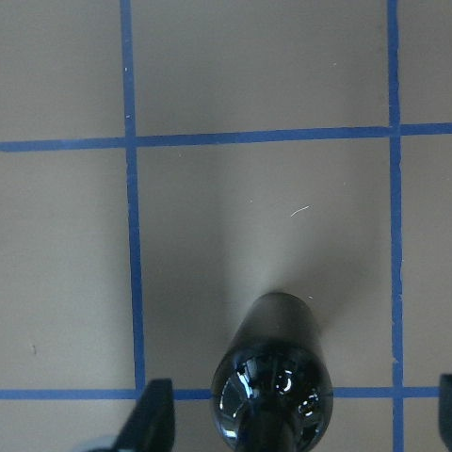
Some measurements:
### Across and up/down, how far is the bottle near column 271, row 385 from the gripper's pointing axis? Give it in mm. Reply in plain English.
The sideways and vertical offset from the gripper's axis to the bottle near column 271, row 385 is 12 mm to the left and 33 mm down.

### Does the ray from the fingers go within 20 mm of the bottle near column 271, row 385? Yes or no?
No.

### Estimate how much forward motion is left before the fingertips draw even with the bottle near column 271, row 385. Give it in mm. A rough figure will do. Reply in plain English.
In the pointing direction, the distance still to close between the jaws and the bottle near column 271, row 385 is 70 mm.

